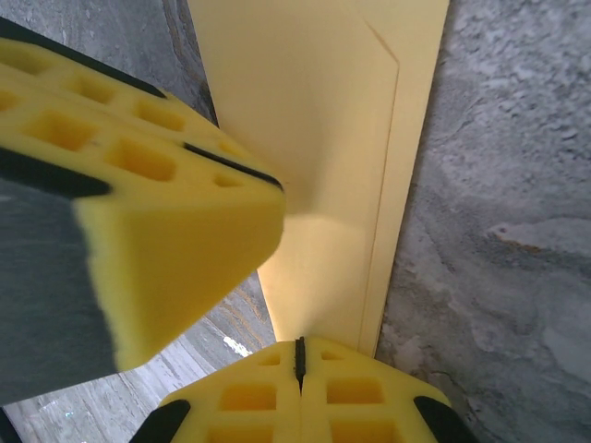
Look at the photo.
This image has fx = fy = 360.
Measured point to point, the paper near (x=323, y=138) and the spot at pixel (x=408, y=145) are 19 mm apart.
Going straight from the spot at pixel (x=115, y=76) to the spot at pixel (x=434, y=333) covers 87 mm.
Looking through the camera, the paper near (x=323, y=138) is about 79 mm away.
